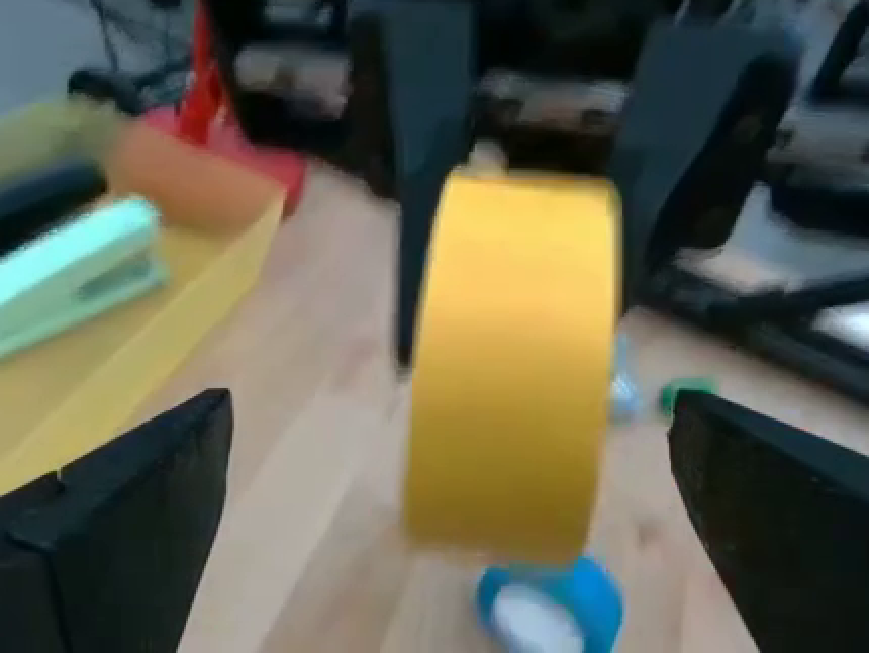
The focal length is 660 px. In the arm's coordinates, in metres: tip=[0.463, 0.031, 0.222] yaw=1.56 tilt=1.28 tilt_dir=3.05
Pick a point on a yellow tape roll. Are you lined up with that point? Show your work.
Yellow tape roll: pixel (512, 368)
Spot straight below the gripper: (445, 410)
Offset right in the image ~ 0.001 m
Offset up in the image ~ -0.014 m, after correcting for the viewing angle (in raw pixels, the point is above the landing spot)
Image right, in the arm's axes = (cos(yaw), sin(yaw)) = (cos(1.56), sin(1.56)) = (0.011, 1.000)
Image up, in the arm's axes = (-sin(yaw), cos(yaw)) = (-1.000, 0.011)
Move = offset right * image right + offset up * image up = 0.001 * (0.011, 1.000) + (-0.014) * (-1.000, 0.011) = (0.014, 0.001) m
Goal = tip + move = (0.463, 0.031) + (0.014, 0.001) = (0.477, 0.032) m
Length of the move = sqrt(0.014**2 + 0.001**2) = 0.014 m
Lined up (within 0.02 m)? 0.014 < 0.02, so yes
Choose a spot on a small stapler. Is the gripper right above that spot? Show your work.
Small stapler: pixel (85, 267)
Spot straight below the gripper: (445, 410)
Offset right in the image ~ -0.142 m
Offset up in the image ~ 0.230 m
Image right, in the arm's axes = (cos(yaw), sin(yaw)) = (cos(1.56), sin(1.56)) = (0.011, 1.000)
Image up, in the arm's axes = (-sin(yaw), cos(yaw)) = (-1.000, 0.011)
Move = offset right * image right + offset up * image up = -0.142 * (0.011, 1.000) + 0.230 * (-1.000, 0.011) = (-0.232, -0.139) m
Goal = tip + move = (0.463, 0.031) + (-0.232, -0.139) = (0.231, -0.108) m
Length of the move = sqrt((-0.232)**2 + (-0.139)**2) = 0.270 m
Lined up (within 0.02 m)? 0.270 >= 0.02, so no
